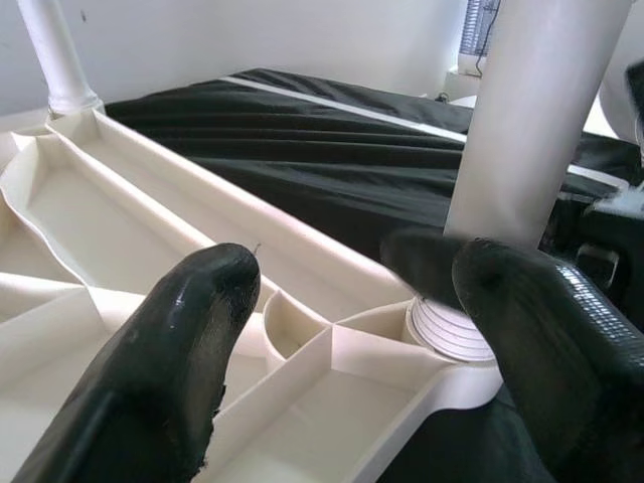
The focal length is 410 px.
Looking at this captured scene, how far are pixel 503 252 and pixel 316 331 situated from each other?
0.432ft

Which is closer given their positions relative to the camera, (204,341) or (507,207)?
(204,341)

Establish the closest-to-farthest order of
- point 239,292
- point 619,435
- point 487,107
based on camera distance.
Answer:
point 619,435
point 239,292
point 487,107

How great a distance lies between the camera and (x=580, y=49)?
113 mm

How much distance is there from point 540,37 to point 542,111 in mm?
20

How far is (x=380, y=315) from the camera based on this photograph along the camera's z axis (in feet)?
0.67

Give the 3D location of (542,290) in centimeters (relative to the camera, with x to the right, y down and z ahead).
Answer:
(3.6, 0.8, 6.9)

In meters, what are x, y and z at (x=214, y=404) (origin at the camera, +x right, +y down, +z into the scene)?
(-0.022, 0.032, 0.080)

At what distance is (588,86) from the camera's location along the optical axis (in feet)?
0.39

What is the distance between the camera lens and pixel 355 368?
0.665 feet

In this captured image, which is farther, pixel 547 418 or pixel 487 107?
pixel 487 107

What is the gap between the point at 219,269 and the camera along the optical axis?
0.08 m

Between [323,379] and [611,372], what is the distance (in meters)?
0.16

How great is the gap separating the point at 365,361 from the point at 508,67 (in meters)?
0.14

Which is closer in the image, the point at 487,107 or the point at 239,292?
the point at 239,292

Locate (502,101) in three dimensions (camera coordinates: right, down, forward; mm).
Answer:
(54, -43, 126)

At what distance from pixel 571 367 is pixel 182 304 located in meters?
0.06

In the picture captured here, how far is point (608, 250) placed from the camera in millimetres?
132

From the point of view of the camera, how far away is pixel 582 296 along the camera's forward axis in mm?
65

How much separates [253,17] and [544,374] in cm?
89.8

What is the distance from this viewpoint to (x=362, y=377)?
204mm

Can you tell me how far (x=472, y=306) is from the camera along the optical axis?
0.312 ft

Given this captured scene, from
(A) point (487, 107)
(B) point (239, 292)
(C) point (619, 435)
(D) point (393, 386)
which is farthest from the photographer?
(D) point (393, 386)
